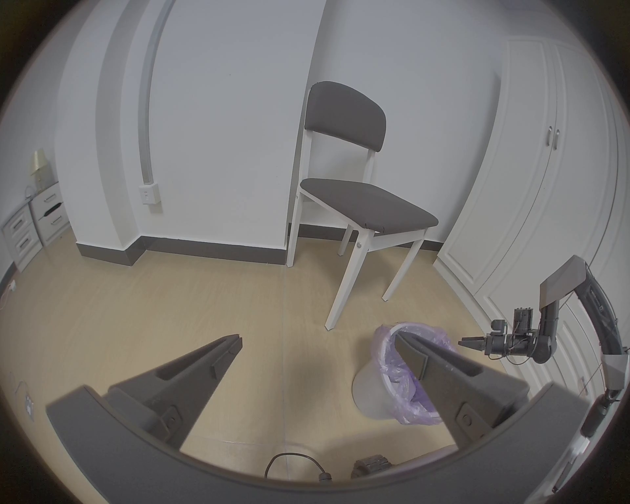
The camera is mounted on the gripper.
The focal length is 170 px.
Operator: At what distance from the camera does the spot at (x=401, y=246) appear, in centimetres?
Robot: About 123.9cm
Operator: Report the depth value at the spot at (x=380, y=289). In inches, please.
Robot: About 32.0in
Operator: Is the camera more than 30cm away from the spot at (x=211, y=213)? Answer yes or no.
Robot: Yes
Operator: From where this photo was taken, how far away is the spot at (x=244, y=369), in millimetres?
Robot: About 422mm
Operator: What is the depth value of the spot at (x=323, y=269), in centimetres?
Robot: About 86.6cm
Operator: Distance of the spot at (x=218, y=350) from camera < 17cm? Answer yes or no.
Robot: Yes
